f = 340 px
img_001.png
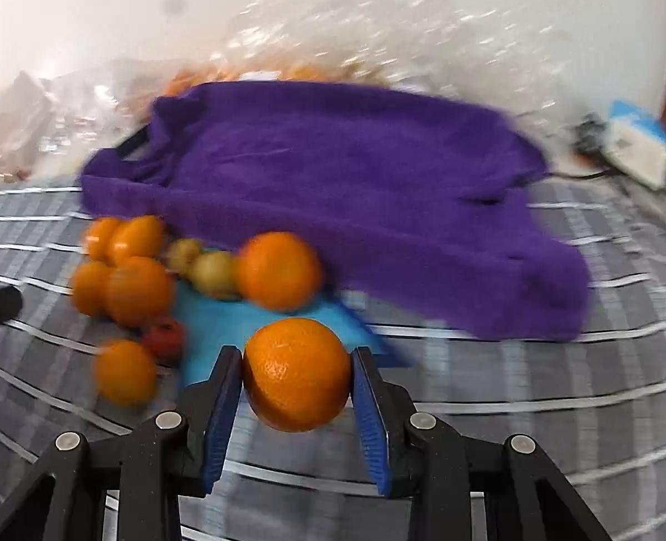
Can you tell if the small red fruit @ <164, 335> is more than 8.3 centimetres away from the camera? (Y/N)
Y
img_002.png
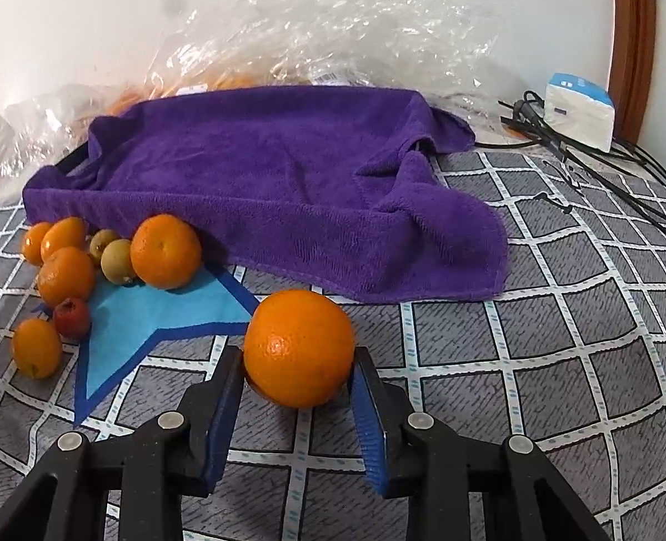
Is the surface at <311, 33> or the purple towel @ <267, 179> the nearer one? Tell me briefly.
Looks like the purple towel @ <267, 179>.
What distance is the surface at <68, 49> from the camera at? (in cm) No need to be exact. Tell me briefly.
The depth is 38 centimetres.
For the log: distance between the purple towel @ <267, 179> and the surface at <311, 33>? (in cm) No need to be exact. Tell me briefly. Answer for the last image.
Roughly 26 centimetres.
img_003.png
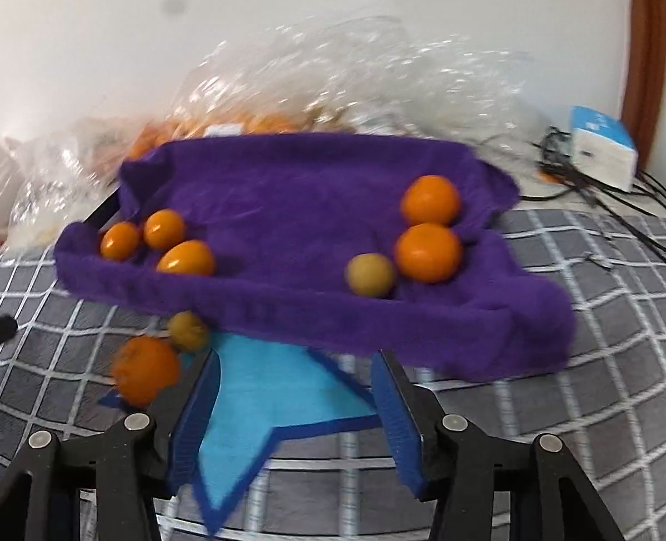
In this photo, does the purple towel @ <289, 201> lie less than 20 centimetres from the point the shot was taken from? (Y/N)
N
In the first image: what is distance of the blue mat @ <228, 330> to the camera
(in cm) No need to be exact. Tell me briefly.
The blue mat @ <228, 330> sits about 17 centimetres away.
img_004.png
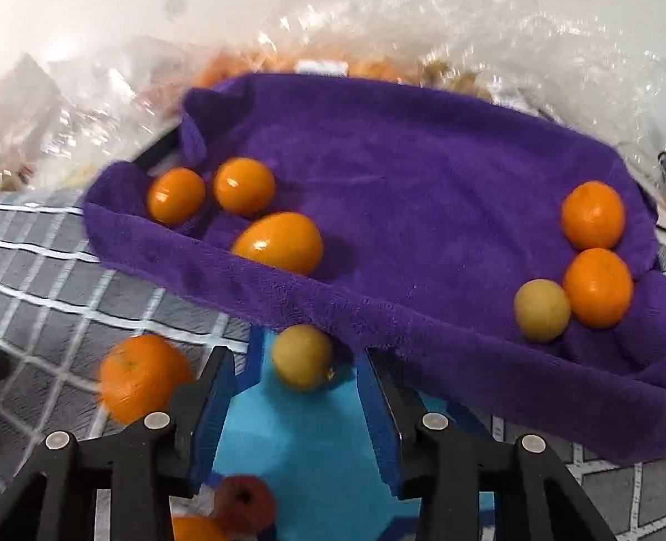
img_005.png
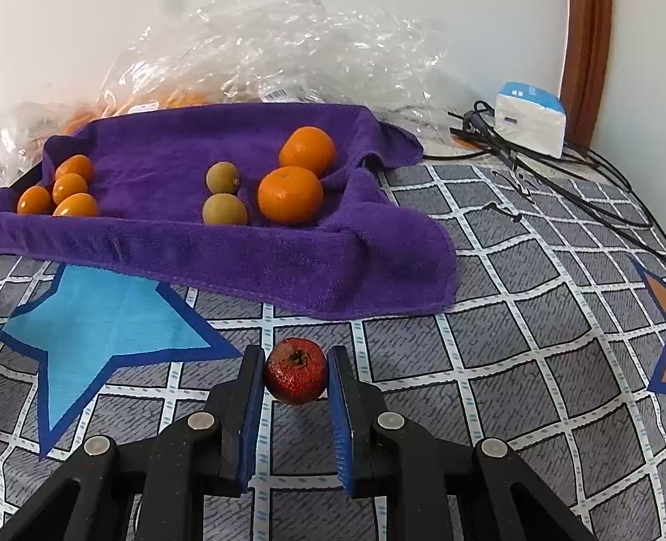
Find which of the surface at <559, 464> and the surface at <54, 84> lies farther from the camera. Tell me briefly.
It's the surface at <54, 84>.
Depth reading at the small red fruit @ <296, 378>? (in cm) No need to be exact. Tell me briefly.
Roughly 11 centimetres from the viewpoint.
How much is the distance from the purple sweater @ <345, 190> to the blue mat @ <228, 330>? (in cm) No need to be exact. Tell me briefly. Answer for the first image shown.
Roughly 13 centimetres in a straight line.
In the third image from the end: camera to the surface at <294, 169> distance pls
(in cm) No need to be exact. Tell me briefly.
33 centimetres from the camera.
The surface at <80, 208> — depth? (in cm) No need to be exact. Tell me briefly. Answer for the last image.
19 centimetres, roughly.
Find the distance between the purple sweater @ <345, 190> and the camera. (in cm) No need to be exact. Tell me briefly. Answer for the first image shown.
Close to 24 centimetres.
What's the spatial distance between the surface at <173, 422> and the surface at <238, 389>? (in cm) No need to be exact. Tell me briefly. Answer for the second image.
About 3 centimetres, straight-line.
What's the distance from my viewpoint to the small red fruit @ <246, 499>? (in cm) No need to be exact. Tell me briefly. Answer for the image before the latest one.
Around 9 centimetres.
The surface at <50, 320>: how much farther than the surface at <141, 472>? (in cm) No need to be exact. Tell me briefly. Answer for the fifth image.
My estimate is 9 centimetres.
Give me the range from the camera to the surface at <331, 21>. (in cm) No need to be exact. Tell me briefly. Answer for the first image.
The camera is 35 centimetres from the surface at <331, 21>.
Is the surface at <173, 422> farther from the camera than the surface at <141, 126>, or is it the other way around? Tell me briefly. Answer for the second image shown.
The farther one is the surface at <141, 126>.
